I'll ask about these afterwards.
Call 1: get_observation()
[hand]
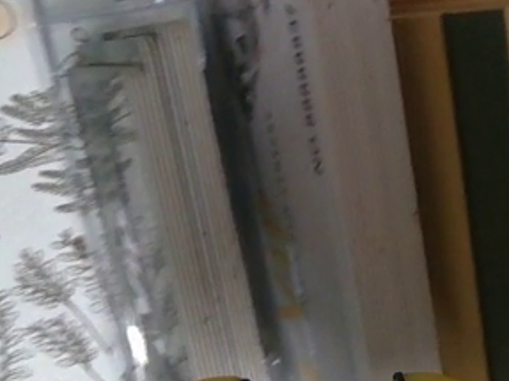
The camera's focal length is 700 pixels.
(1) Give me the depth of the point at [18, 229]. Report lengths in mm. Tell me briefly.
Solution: Estimated at 167 mm.
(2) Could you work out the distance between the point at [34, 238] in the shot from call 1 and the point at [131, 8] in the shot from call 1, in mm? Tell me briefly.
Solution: Best guess: 59 mm.
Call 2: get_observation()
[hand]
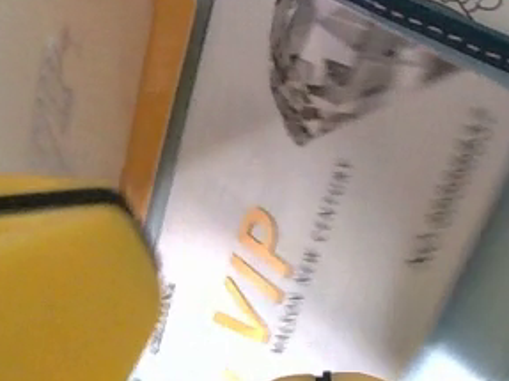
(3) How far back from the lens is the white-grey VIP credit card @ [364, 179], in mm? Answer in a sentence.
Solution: It's roughly 100 mm from the lens.
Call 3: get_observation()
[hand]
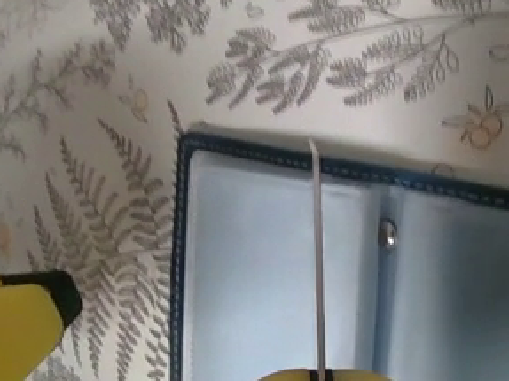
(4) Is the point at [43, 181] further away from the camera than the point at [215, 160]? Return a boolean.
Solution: True
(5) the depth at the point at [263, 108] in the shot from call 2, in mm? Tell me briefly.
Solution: Maybe 107 mm.
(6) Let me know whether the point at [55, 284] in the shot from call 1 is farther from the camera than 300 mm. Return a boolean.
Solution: False
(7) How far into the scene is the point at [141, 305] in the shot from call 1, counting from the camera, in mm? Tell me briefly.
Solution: Looks like 177 mm.
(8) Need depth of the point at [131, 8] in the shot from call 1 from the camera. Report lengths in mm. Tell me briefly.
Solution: Maybe 160 mm.
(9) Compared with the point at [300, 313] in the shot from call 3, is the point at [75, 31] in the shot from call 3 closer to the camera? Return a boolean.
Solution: False
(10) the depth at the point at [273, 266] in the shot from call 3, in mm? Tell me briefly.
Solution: 196 mm or so.
